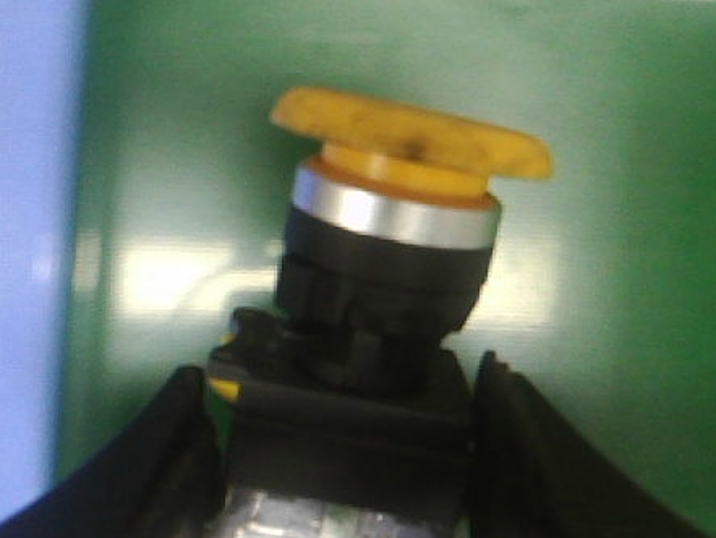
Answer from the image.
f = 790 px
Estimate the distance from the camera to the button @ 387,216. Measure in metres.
Approximately 0.106 metres.

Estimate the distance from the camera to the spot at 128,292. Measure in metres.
Approximately 0.182 metres.

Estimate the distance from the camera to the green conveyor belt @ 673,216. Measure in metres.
Approximately 0.182 metres.

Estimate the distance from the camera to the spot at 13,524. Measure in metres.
Approximately 0.080 metres.

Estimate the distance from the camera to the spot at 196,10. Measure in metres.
Approximately 0.179 metres.

